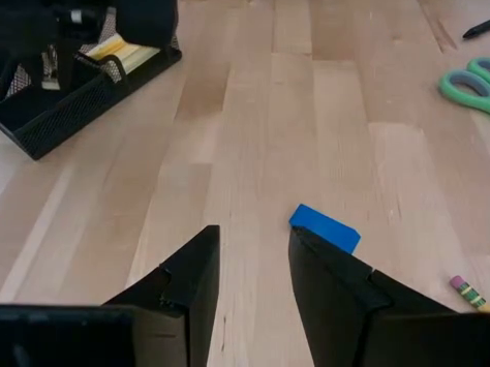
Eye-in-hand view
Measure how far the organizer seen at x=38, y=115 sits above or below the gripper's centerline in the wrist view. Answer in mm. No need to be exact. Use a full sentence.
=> For the arm to point straight at the organizer, its up/down shift in the gripper's own frame is 11 mm up.
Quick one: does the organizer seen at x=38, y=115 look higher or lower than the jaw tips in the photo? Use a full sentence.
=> In the photo, the organizer seen at x=38, y=115 appears higher than the jaw tips.
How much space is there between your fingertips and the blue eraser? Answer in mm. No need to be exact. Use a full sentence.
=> The separation between the fingertips and the blue eraser measures 154 mm.
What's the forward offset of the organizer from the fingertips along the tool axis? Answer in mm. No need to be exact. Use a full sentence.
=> Along the tool axis, the organizer sits beyond the tool tip by 208 mm.
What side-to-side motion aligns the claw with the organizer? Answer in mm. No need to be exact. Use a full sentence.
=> Relative to the jaws, the side-to-side position of the organizer is 180 mm left.
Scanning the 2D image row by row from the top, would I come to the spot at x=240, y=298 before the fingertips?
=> No.
